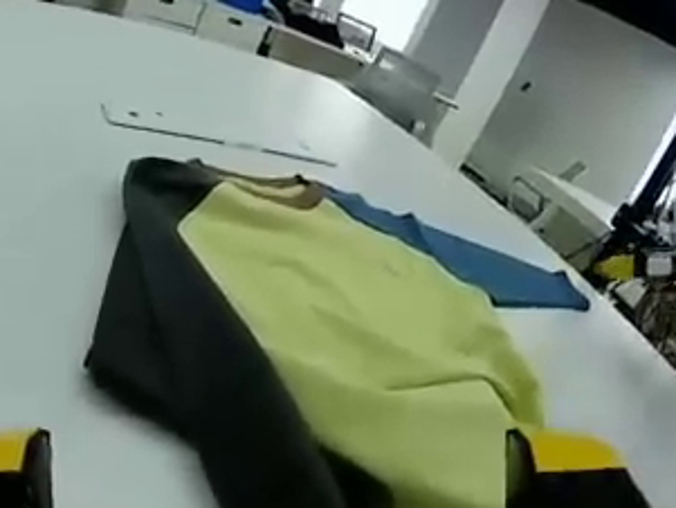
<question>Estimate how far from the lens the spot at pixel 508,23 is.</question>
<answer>~389.8 cm</answer>
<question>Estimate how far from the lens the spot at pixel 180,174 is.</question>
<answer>~33.7 cm</answer>
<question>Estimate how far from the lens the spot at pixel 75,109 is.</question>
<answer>~38.1 cm</answer>
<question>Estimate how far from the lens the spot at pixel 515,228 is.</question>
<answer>~79.8 cm</answer>
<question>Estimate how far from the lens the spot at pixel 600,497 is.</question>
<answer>~7.4 cm</answer>
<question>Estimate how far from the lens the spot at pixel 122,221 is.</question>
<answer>~28.2 cm</answer>
